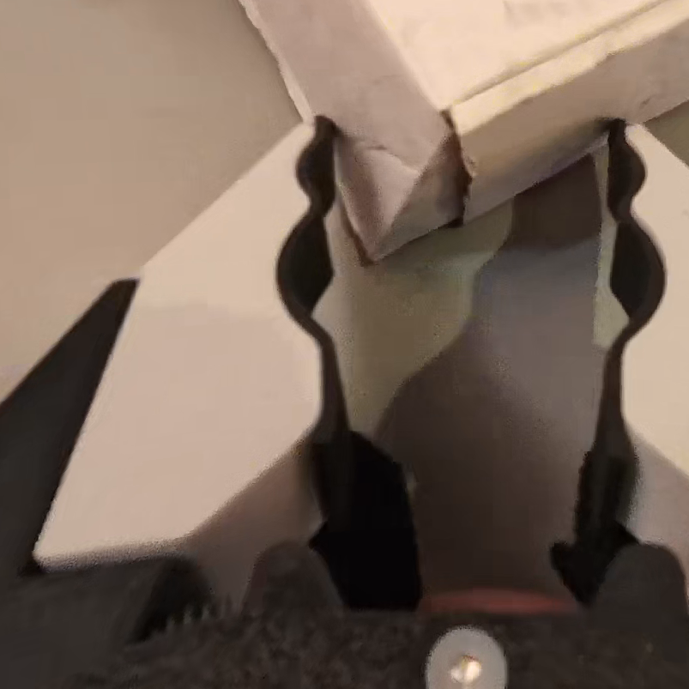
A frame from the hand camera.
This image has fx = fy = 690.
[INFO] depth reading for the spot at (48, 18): 178 millimetres
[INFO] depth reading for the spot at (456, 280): 153 millimetres
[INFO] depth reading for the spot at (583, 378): 146 millimetres
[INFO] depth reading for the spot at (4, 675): 66 millimetres
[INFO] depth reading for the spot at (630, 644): 54 millimetres
